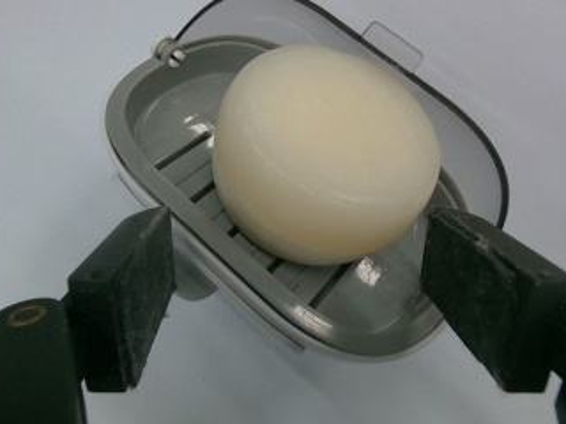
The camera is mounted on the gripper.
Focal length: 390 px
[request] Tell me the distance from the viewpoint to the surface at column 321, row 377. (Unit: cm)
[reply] 15.7 cm
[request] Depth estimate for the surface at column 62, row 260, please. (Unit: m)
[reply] 0.175 m
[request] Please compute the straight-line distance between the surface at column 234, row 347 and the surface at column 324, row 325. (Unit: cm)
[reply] 6.4 cm
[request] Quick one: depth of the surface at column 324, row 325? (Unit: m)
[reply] 0.112 m
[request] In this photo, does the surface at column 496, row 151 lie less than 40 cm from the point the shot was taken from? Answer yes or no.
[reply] yes
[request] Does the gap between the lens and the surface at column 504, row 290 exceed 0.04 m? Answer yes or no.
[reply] yes
